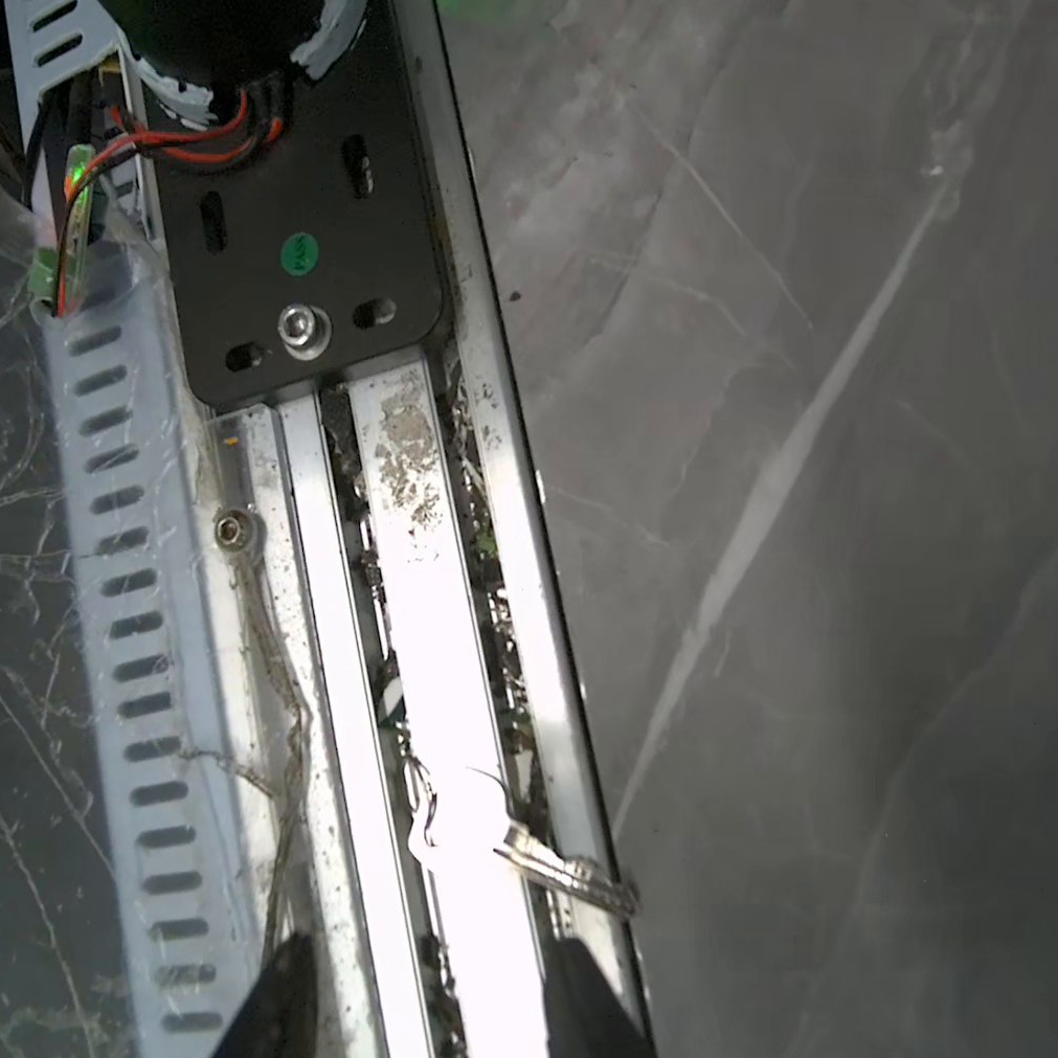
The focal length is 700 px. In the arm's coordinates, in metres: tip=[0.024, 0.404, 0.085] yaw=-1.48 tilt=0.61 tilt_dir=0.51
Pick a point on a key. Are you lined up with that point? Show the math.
Key: pixel (567, 870)
Going straight down, the gripper lands at: (505, 831)
Gap right in the image ≈ 0.014 m
Gap up in the image ≈ -0.007 m
Image right, in the arm's axes = (cos(yaw), sin(yaw)) = (cos(-1.48), sin(-1.48)) = (0.091, -0.996)
Image up, in the arm's axes = (-sin(yaw), cos(yaw)) = (0.996, 0.091)
Move = gap right × image right + gap up × image up = 0.014 × (0.091, -0.996) + (-0.007) × (0.996, 0.091) = (-0.006, -0.015) m
Target = tip + move = (0.024, 0.404) + (-0.006, -0.015) = (0.018, 0.389) m
Length of the move = √((-0.006)² + (-0.015)²) = 0.016 m
Lined up (within 0.02 m)? 0.016 < 0.02, so yes
